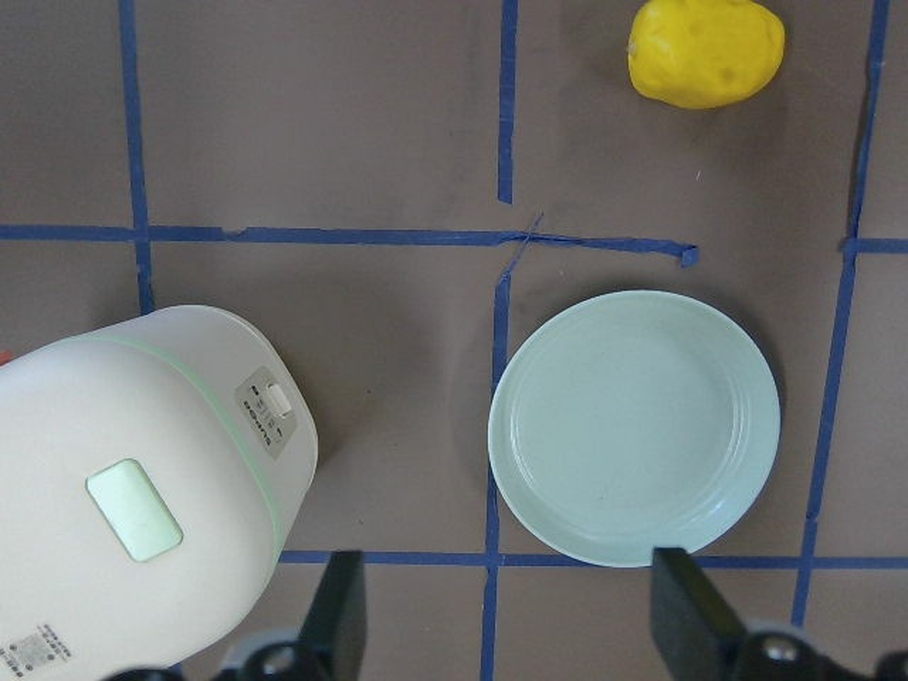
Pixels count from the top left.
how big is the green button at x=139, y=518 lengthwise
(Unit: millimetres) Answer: 44 mm or so.
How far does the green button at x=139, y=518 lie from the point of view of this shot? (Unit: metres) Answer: The green button at x=139, y=518 sits about 0.29 m away.
